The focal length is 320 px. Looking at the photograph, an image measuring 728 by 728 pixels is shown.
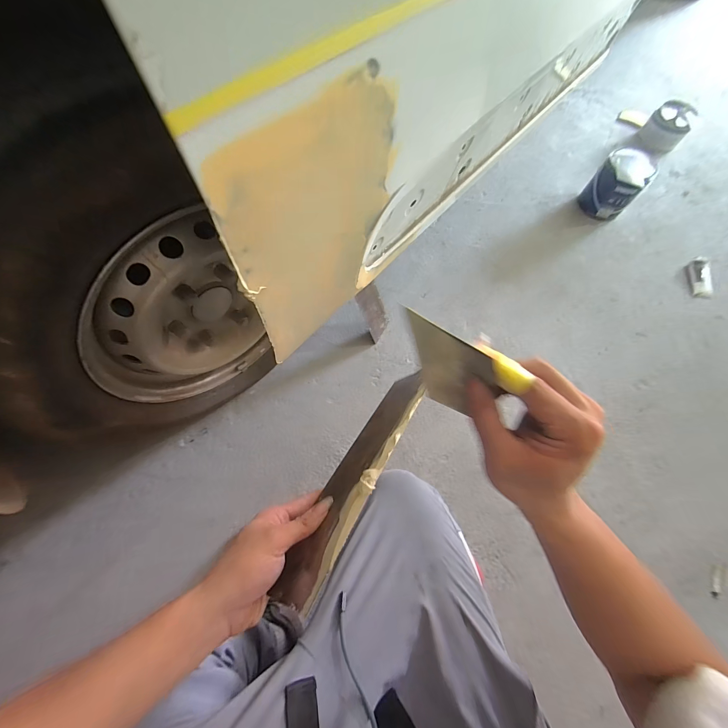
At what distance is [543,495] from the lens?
224 millimetres

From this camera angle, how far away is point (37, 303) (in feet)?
1.065

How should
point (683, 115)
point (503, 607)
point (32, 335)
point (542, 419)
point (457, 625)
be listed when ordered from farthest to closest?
point (683, 115)
point (503, 607)
point (457, 625)
point (32, 335)
point (542, 419)

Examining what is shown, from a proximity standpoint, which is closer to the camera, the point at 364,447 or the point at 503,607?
the point at 364,447

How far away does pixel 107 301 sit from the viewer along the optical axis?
41.9cm

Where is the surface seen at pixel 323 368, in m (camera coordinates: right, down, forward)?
(-0.107, 0.011, 0.833)

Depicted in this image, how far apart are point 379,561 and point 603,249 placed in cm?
110.8

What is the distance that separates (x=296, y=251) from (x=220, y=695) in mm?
458

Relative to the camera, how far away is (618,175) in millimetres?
924

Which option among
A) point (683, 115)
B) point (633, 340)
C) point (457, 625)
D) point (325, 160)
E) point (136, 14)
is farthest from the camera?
point (683, 115)

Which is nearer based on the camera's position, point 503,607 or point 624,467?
point 503,607

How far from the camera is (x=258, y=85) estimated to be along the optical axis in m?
0.172

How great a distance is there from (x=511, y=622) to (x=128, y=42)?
3.052ft

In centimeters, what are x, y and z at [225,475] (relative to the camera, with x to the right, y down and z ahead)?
(-31.6, 25.5, 72.5)

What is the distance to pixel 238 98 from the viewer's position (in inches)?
6.66

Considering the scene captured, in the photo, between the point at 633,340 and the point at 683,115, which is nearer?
the point at 633,340

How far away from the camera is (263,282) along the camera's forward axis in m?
0.269

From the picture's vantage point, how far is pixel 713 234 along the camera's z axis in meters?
0.994

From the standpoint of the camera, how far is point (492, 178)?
3.609 feet

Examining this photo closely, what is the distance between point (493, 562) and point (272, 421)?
590 mm

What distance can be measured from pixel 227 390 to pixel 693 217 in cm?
154.1

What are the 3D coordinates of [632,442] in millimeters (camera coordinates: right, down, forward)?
(686, 200, 810)

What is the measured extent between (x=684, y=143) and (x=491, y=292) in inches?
39.59
